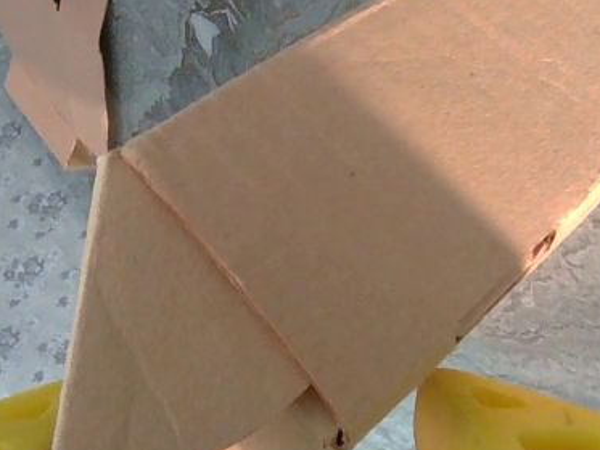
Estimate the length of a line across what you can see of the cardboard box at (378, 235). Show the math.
True size ≈ 4.4 cm
Opposite edges: (227, 85), (471, 328)
Size in pixels = √((471 - 227)² + (328 - 85)²) = 344 px
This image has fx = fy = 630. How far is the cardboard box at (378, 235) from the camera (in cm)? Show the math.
Depth = focal length × true size / size in pixels = 630 × 4.4 / 344 = 8.1 cm
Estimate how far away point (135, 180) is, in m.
0.080
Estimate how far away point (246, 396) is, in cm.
7.0
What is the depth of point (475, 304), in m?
0.076
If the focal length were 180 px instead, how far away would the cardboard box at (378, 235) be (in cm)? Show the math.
Depth = focal length × true size / size in pixels = 180 × 4.4 / 344 = 2.3 cm
